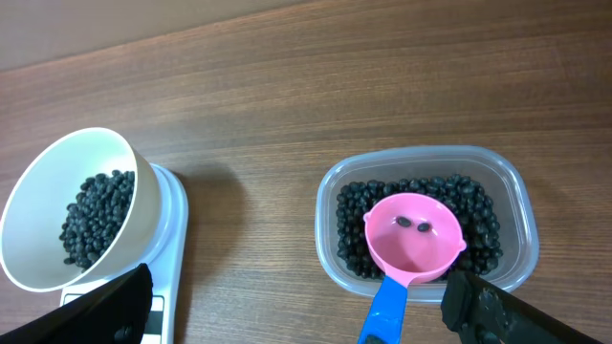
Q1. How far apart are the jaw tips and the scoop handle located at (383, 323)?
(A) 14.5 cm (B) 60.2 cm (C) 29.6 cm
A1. (A)

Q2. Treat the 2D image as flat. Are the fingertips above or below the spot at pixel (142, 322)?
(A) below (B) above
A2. (B)

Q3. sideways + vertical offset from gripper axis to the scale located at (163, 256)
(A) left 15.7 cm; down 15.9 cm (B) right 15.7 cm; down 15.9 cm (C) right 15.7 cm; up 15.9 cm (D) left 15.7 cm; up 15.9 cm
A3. (A)

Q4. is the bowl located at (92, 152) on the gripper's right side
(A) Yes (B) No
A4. (B)

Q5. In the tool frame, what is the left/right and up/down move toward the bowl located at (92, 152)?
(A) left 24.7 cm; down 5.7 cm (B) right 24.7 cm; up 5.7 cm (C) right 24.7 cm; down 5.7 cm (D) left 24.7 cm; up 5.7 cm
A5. (A)

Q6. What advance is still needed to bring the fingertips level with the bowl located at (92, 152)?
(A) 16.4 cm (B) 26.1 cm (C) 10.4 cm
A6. (B)

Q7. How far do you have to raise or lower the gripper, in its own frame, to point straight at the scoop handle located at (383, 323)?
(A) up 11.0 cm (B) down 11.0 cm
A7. (B)

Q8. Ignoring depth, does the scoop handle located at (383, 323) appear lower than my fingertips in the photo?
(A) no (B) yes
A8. (B)

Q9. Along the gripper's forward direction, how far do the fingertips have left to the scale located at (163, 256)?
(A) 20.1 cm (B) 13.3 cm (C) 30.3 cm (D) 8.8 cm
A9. (A)

